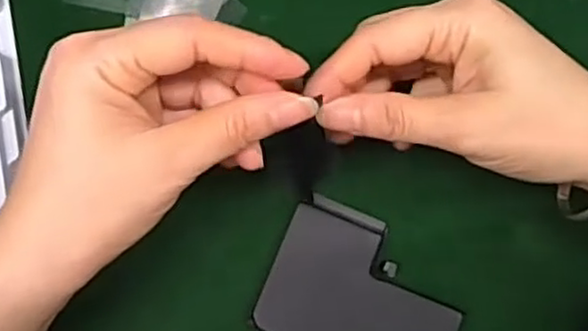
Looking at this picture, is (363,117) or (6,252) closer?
(6,252)

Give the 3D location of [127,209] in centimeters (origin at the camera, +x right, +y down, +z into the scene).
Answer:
(-5.7, 1.5, 24.6)

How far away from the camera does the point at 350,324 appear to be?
320mm

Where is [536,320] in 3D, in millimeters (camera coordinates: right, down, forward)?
(112, 72, 322)

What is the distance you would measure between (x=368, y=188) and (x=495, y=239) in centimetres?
6.5

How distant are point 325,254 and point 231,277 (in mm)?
43

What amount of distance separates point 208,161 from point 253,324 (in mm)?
100

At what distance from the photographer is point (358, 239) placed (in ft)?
1.06

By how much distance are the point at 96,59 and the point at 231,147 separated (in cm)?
5.5

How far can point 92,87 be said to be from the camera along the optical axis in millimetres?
237

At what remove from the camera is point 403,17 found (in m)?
0.26

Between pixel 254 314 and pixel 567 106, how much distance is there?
16.2 centimetres

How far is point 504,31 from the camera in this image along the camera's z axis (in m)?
0.26

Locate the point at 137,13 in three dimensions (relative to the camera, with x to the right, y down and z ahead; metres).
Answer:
(-0.075, -0.073, 0.347)

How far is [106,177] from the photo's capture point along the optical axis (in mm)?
239

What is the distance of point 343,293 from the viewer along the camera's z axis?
32.2 centimetres

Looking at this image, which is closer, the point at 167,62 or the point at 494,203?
the point at 167,62

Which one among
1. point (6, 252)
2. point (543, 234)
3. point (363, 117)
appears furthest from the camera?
point (543, 234)

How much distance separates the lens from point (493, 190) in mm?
330

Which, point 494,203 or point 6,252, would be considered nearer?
point 6,252

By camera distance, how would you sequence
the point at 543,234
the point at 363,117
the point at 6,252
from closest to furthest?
the point at 6,252, the point at 363,117, the point at 543,234

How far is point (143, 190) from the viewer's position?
0.24 m

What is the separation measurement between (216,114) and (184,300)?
10.6cm
